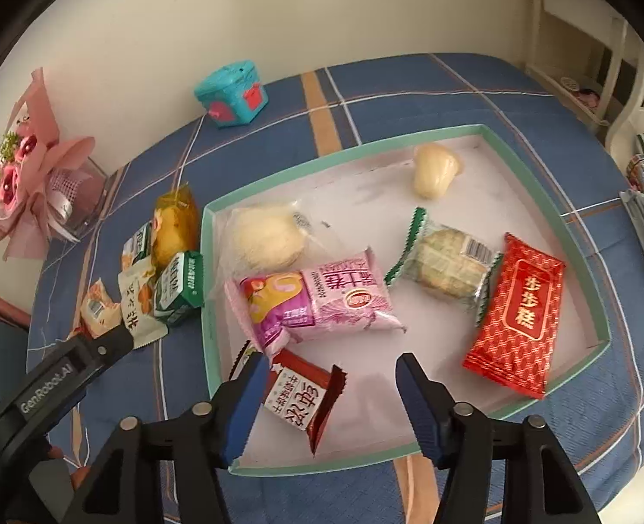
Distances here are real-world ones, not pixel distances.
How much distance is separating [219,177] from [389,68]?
1.034ft

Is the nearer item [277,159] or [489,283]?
[489,283]

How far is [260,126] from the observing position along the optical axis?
32.1 cm

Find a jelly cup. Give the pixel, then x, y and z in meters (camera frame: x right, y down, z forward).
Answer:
[433,173], at (0.088, -0.073, 0.191)

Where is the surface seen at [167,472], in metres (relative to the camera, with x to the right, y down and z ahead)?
(-0.146, 0.187, 0.154)

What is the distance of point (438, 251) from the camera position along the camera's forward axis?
164 mm

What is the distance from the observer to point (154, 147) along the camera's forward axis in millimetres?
416

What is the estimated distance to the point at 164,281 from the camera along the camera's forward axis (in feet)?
0.66

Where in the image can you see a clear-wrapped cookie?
(446, 259)

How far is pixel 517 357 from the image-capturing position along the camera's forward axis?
118 millimetres

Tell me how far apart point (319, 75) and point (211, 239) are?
34.2cm

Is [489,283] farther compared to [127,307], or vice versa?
[127,307]

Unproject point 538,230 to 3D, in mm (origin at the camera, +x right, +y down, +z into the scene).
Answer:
(186, -33, 172)

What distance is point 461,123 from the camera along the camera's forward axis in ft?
0.80

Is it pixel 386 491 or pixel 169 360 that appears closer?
pixel 386 491

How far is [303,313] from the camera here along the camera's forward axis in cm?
14.0

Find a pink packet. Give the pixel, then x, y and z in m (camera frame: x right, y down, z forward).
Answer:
(321,298), at (0.000, 0.020, 0.145)

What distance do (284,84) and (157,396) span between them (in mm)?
478

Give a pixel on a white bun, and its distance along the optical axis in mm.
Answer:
(265, 237), 178 mm

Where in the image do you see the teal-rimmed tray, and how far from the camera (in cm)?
(325, 164), 22.8 cm

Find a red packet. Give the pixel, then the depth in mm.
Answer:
(517, 315), 132 mm

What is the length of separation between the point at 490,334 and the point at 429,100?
11.51 inches

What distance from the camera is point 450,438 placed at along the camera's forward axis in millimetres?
57
